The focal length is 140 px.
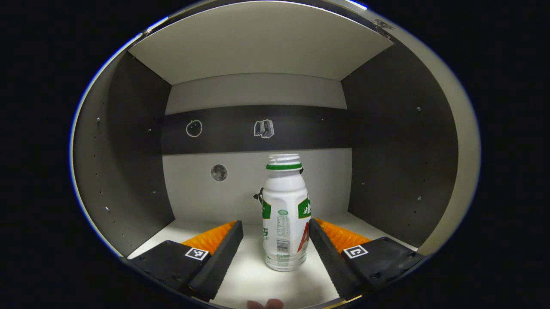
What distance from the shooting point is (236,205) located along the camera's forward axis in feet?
0.979

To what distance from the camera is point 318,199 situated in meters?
0.322

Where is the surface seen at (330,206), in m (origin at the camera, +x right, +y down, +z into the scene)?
(0.152, 0.153, 0.329)

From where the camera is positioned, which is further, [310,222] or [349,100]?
[349,100]

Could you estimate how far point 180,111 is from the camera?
27.1 centimetres

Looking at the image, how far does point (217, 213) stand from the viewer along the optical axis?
0.961ft

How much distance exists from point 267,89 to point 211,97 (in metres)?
0.140

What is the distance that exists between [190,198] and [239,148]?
0.192 meters

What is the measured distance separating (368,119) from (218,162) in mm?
362

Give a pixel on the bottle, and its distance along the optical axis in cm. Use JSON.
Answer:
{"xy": [284, 214], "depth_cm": 12.9}

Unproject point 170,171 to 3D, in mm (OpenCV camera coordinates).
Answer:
(-262, 44, 272)

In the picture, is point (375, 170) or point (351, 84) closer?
point (375, 170)

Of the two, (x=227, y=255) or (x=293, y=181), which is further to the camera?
(x=293, y=181)

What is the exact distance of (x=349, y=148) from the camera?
330 millimetres

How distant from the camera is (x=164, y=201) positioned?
25.1 centimetres

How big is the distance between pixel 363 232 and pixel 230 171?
343 millimetres

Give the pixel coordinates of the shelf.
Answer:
(253, 279)

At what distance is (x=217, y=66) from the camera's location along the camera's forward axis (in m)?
0.241

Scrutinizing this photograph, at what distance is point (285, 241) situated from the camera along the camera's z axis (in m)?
0.130
